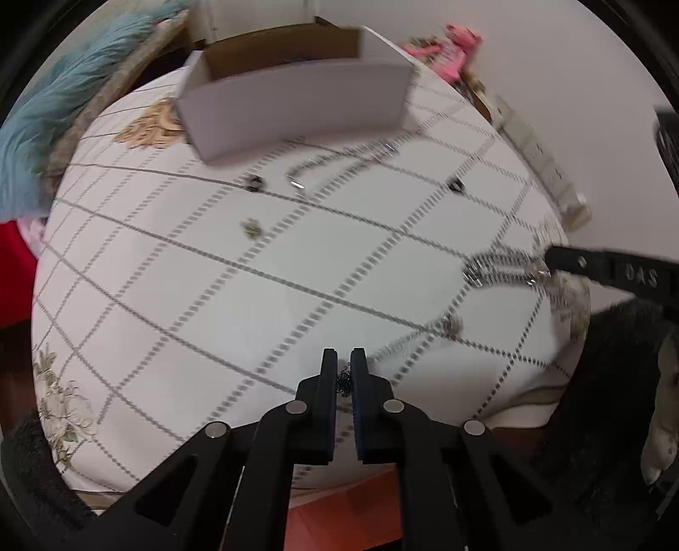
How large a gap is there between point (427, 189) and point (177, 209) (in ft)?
0.626

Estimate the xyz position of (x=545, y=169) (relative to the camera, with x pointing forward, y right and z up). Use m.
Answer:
(0.478, 0.543, 0.316)

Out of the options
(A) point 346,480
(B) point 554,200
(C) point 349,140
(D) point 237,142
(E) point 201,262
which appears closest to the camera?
(A) point 346,480

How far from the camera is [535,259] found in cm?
16.7

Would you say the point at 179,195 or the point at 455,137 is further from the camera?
the point at 455,137

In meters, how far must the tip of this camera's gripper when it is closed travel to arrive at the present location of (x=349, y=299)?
0.034

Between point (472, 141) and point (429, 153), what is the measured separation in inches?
2.58

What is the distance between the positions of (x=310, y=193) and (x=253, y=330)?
99mm

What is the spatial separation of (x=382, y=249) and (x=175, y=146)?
21.8 centimetres

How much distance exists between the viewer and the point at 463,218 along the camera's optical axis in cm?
17.3

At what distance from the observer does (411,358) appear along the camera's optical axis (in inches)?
5.49

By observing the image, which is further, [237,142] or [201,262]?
[237,142]

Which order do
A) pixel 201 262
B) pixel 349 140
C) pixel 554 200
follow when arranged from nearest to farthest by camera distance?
pixel 201 262 → pixel 349 140 → pixel 554 200

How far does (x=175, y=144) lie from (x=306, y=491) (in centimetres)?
30.0

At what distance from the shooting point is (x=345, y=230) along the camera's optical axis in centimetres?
16.3

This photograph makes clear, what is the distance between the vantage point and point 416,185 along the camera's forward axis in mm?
179

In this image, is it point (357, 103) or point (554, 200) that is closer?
point (357, 103)

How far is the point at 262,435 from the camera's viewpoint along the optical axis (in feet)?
0.191

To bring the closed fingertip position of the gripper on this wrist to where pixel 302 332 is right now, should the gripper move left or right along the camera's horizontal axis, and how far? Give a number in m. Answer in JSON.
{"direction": "left", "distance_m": 0.021}

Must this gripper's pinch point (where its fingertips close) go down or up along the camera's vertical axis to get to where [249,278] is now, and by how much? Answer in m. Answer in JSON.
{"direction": "up", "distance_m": 0.041}

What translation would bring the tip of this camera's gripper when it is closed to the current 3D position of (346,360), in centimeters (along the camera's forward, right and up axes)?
(0.7, 0.3, -0.5)

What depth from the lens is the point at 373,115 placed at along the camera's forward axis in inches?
7.06

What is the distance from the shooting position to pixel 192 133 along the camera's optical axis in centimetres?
14.5

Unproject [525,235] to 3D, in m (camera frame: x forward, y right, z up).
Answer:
(0.174, 0.153, 0.044)

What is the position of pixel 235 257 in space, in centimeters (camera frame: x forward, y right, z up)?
(15.2, -6.6, 1.9)

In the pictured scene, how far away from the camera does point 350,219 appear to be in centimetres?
16.6

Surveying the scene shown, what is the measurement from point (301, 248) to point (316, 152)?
8.7 cm
